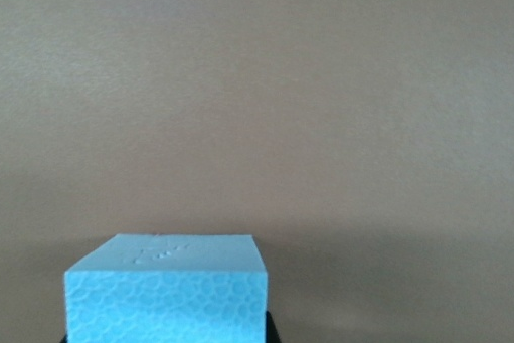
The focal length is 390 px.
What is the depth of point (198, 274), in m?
0.112
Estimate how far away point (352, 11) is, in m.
0.163
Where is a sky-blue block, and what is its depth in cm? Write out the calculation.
Position in the image: (165, 309)
Edge pixels: (67, 330), (264, 330)
Span in the image = 264 - 67 = 197 px
True span ≈ 5.7 cm
Depth = focal length * true span / span in the image = 390 * 5.7 / 197 = 11.3 cm
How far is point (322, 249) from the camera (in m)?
0.170
